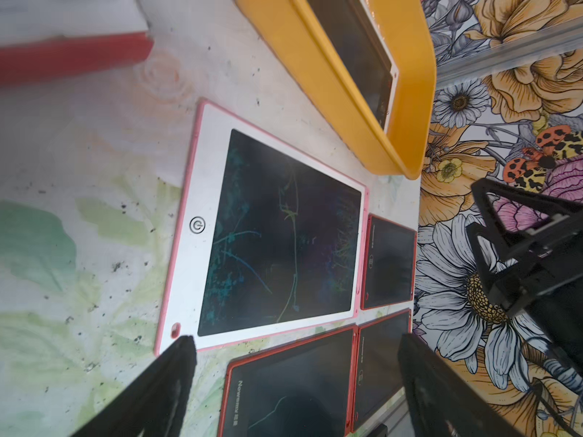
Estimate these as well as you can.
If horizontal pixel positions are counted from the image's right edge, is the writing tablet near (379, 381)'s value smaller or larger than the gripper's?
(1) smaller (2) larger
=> 1
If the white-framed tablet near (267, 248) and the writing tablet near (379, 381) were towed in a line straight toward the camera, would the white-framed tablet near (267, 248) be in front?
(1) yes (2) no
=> 1
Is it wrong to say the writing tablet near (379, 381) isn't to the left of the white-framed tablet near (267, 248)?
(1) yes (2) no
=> 2
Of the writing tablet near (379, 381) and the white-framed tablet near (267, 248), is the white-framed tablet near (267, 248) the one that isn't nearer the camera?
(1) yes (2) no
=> 2
